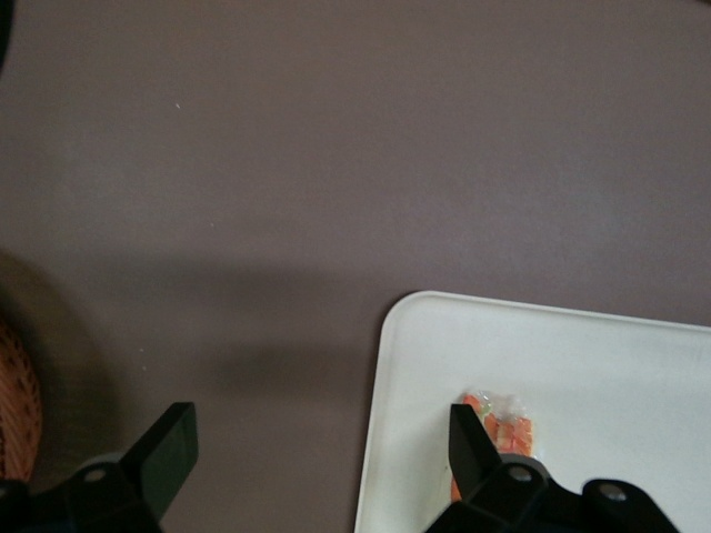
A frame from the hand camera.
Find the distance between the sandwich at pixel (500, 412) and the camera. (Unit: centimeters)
I'd say 31.6 cm.
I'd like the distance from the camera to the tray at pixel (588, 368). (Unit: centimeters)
I'd say 31.2 cm.
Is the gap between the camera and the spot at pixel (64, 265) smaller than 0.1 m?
no
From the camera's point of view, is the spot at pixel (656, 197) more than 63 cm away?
no
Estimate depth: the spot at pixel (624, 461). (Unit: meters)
Depth: 0.315 m.
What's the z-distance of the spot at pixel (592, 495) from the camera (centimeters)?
The camera is 9.5 cm from the spot at pixel (592, 495).
